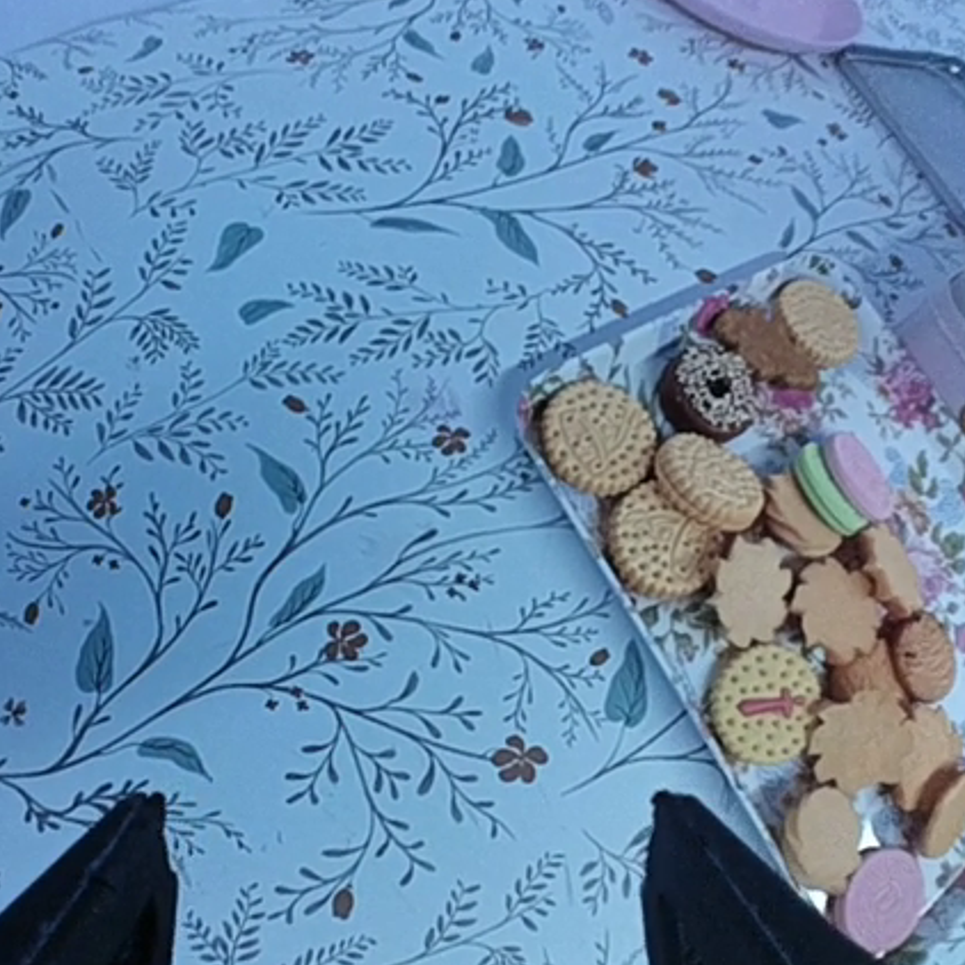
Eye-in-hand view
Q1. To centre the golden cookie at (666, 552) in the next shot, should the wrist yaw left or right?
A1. right

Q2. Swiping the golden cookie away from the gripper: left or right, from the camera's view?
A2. right

